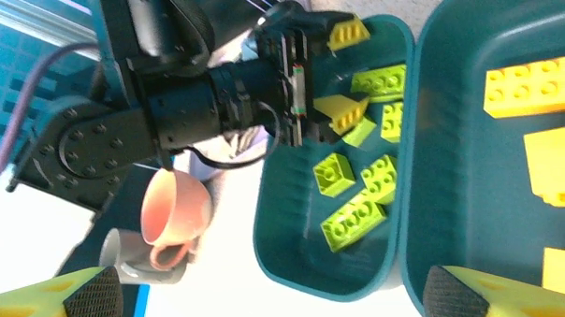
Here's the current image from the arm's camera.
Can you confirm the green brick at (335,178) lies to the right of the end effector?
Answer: yes
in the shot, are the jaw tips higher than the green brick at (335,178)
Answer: No.
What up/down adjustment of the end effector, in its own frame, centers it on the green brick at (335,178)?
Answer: Shift 11.6 cm down.
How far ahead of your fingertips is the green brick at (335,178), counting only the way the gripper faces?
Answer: That'd be 24.9 cm.
